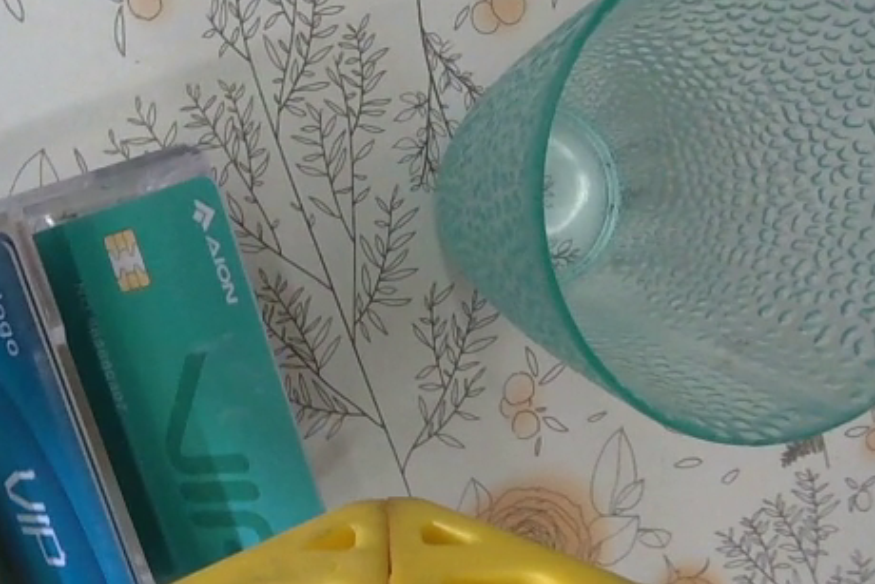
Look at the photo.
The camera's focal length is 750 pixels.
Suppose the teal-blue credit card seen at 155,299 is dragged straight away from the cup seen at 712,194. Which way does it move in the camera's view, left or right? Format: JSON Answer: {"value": "left"}
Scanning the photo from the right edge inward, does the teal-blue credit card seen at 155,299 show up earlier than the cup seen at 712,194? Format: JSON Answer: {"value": "no"}
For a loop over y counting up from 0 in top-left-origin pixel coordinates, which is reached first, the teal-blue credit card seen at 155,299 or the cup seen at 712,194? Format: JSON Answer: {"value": "the cup"}
